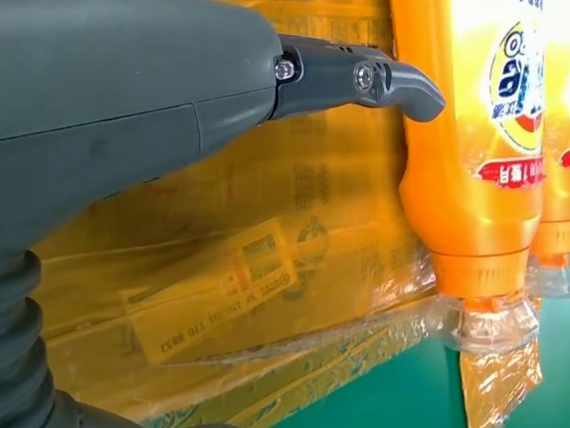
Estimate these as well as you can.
<question>Which has the larger depth value, pixel (444, 157) or pixel (406, 230)? Format: JSON</question>
<answer>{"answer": "pixel (406, 230)"}</answer>
<question>Can you tell if pixel (518, 152) is more than 82 mm away from the camera? Format: JSON</question>
<answer>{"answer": true}</answer>
<question>Estimate how far from the lens pixel (429, 35) is. (Unit: mm) A rough figure will do. Format: JSON</question>
<answer>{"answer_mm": 194}</answer>
<question>What distance is there between pixel (444, 157) and pixel (489, 182), in mm? A rough figure will do. Format: JSON</question>
<answer>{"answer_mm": 26}</answer>
